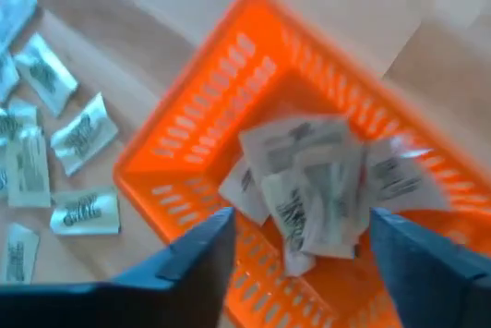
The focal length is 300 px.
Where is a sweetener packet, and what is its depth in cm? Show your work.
Pixel: (85, 215)
Edge pixels: (83, 190), (85, 233)
Size in pixels = sqrt((85 - 83)**2 + (233 - 190)**2) = 43 px
Actual size ~ 3.3 cm
Distance = focal length * actual size / size in pixels = 300 * 3.3 / 43 = 23.0 cm
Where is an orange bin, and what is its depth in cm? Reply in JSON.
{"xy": [266, 73], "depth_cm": 16.9}
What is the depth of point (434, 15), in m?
0.157
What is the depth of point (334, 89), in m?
0.144
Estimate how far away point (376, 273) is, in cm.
16.4
